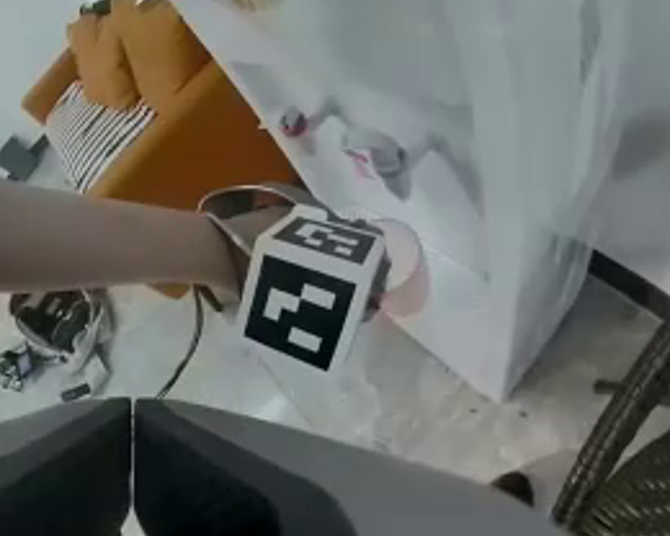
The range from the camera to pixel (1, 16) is 63.8in.
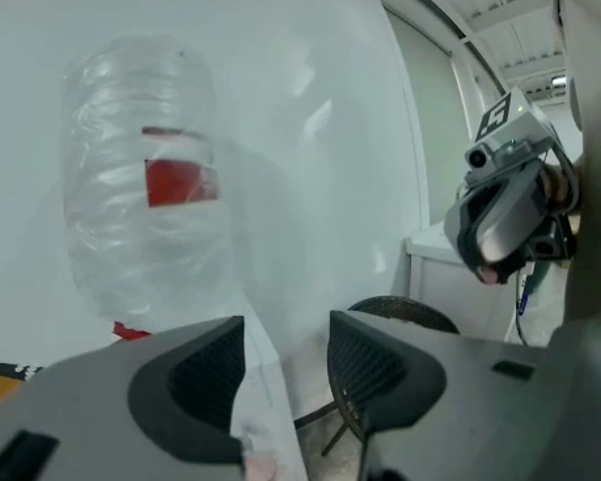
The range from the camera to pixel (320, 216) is 25.3in.
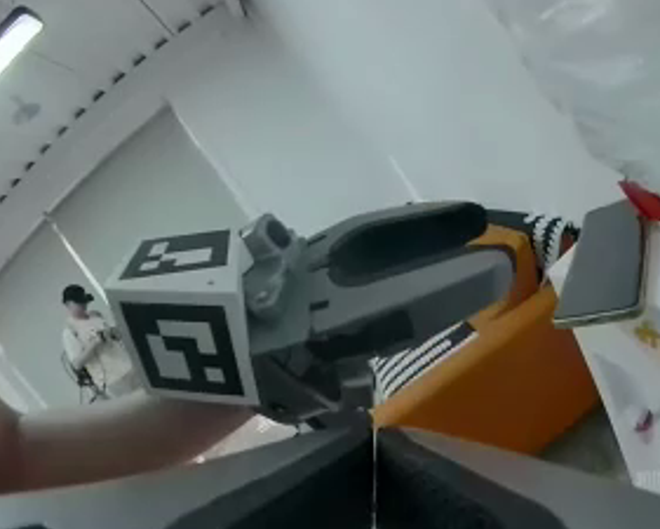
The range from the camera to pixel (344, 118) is 96.5in.
